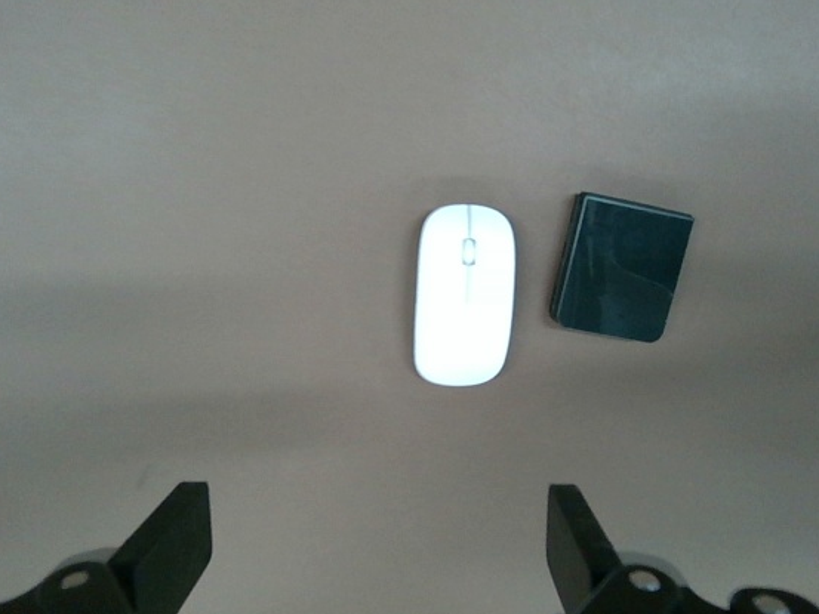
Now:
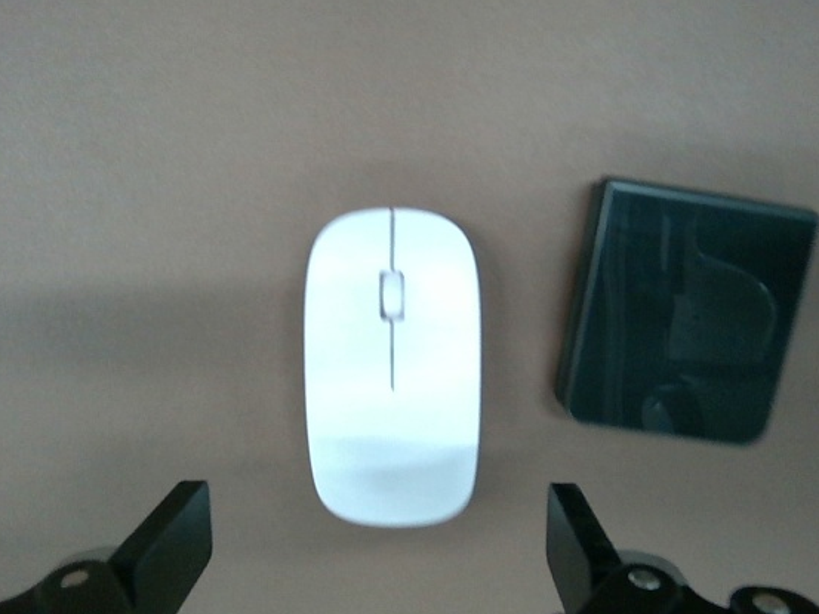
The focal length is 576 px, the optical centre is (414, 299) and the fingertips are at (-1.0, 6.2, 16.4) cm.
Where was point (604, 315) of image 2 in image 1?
[579, 269]
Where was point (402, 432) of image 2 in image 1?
[469, 329]
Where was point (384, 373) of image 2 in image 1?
[462, 294]
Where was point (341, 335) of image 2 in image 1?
[440, 272]
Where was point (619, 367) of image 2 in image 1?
[585, 297]
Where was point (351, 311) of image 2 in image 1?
[446, 259]
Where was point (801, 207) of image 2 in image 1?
[685, 213]
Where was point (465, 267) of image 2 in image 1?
[508, 238]
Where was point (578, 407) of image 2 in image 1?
[562, 319]
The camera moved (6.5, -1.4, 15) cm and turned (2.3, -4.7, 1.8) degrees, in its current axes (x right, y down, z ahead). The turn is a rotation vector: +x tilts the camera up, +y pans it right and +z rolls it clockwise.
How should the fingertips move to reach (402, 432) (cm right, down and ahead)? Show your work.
Match in image 1: (469, 329)
Lens distortion: small
With the camera's turn undone = (469, 329) rotated by (-2.3, 4.7, -1.8) degrees = (519, 350)
Disparity in x = 519 − 402 = 117 px
Pixels from centre = 519 − 414 = 105 px
Depth = (focal length × move right − pixels from centre × move ahead) / disparity = (576 × 6.5 − 105 × 15) / 117 = (3744 − 1575) / 117 = 2169 / 117 = 18.5 cm
Right of the camera = (x − centre x) × depth / focal length = (402 − 414) × 18.5 / 576 = -0.4 cm
Down from the camera = (y − centre y) × depth / focal length = (432 − 299) × 18.5 / 576 = 4.3 cm
Offset = (right, down, depth) − fingertips = (-0.4, 4.3, 18.5) − (-1.0, 6.2, 16.4) = (0.6, -1.9, 2.1) cm
Between the fingers? no
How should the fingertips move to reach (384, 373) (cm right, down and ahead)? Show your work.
Match in image 1: (462, 294)
Lens distortion: small
With the camera's turn undone = (462, 294) rotated by (-2.3, 4.7, -1.8) degrees = (510, 315)
Disparity in x = 510 − 384 = 126 px
Pixels from centre = 510 − 414 = 96 px
Depth = (focal length × move right − pixels from centre × move ahead) / disparity = (576 × 6.5 − 96 × 15) / 126 = (3744 − 1440) / 126 = 2304 / 126 = 18.3 cm
Right of the camera = (x − centre x) × depth / focal length = (384 − 414) × 18.3 / 576 = -1.0 cm
Down from the camera = (y − centre y) × depth / focal length = (373 − 299) × 18.3 / 576 = 2.4 cm
Offset = (right, down, depth) − fingertips = (-1.0, 2.4, 18.3) − (-1.0, 6.2, 16.4) = (0.0, -3.8, 1.9) cm
Between the fingers? no
